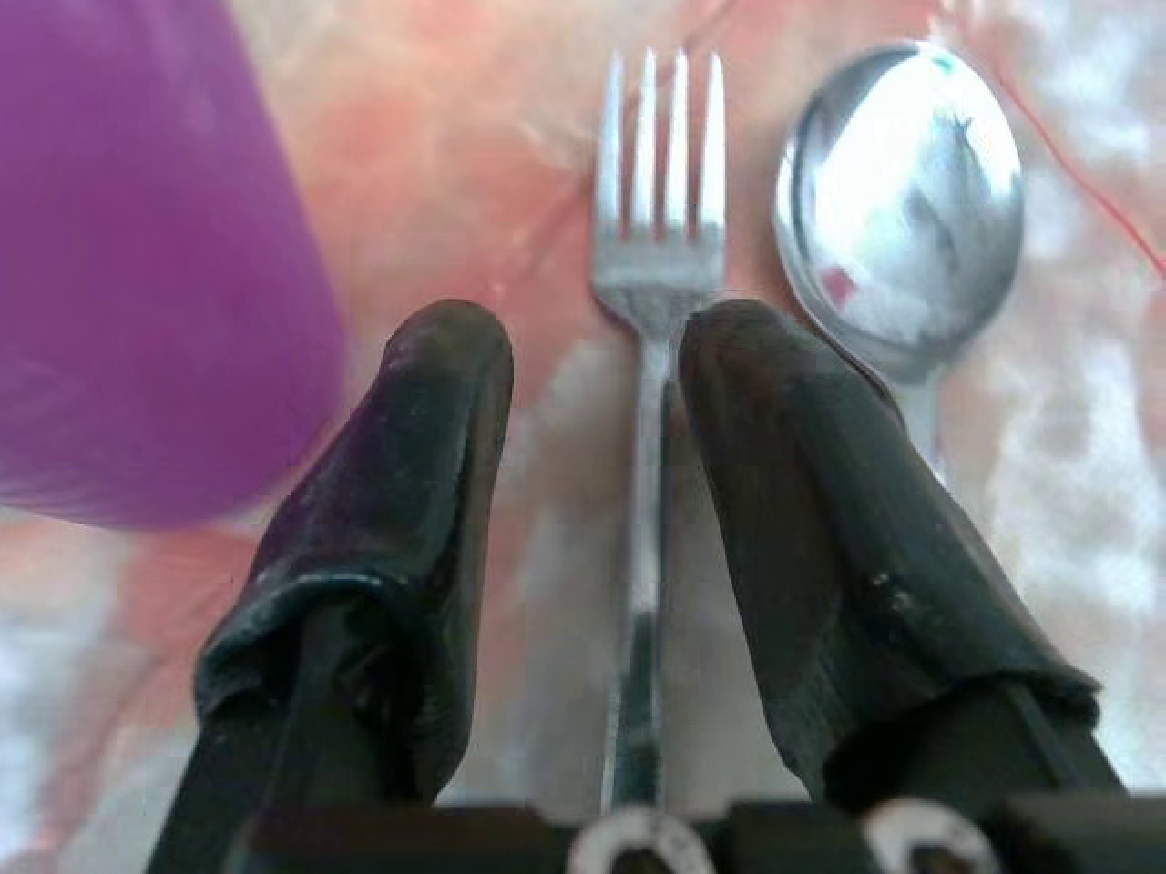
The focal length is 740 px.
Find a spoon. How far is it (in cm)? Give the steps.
Position in the image: (900, 199)
Opposite edges: (777, 201), (1008, 286)
Size in the image = √((1008 - 777)² + (286 - 201)²) = 246 px
Physical size ≈ 4.0 cm
Distance from the camera = focal length × physical size / size in the image = 740 × 4.0 / 246 = 12.0 cm
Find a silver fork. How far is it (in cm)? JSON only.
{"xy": [658, 264], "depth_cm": 12.6}
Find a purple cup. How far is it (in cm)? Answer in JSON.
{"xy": [172, 337], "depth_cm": 7.5}
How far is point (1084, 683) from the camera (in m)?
0.065
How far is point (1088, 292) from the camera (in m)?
0.126
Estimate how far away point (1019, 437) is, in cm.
11.8
